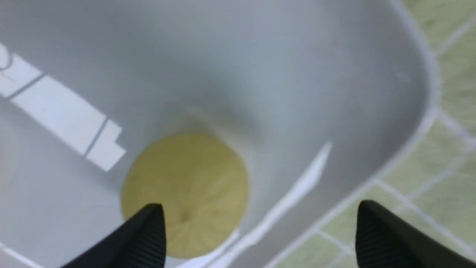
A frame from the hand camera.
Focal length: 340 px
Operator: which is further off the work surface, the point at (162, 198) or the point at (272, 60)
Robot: The point at (162, 198).
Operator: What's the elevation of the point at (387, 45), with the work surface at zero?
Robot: About 0.016 meters.
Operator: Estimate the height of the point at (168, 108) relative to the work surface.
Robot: About 0.000 meters.
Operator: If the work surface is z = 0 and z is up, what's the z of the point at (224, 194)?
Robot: About 0.029 meters.
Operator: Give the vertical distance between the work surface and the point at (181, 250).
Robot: About 0.041 meters.
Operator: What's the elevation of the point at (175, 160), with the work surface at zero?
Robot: About 0.024 meters.
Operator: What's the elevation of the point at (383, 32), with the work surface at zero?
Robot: About 0.016 meters.
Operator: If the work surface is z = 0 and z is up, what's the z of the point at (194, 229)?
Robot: About 0.038 meters.
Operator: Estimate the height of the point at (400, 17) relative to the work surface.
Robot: About 0.016 meters.
